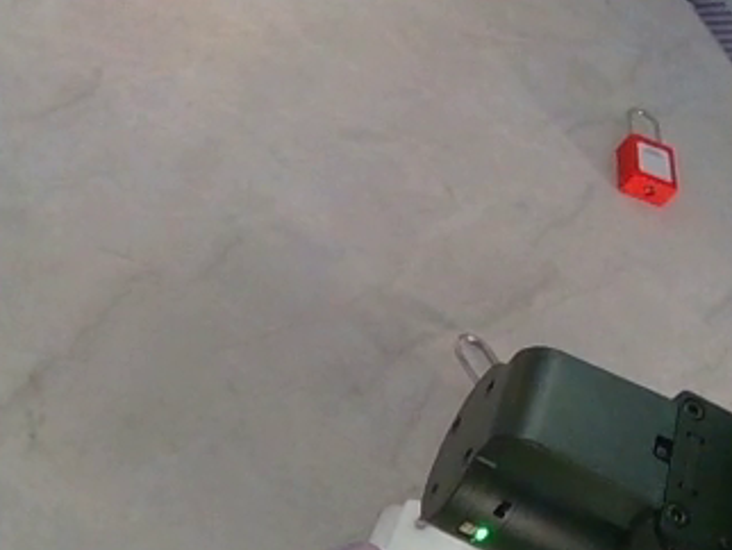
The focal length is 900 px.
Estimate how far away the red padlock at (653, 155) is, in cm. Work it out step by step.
Physical size: about 4.3 cm
Edges: (617, 155), (674, 155)
Size in the image = 674 - 617 = 57 px
Depth = focal length * physical size / size in the image = 900 * 4.3 / 57 = 67.9 cm
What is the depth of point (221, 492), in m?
0.439
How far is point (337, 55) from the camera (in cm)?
62.8
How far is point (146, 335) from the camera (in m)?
0.467
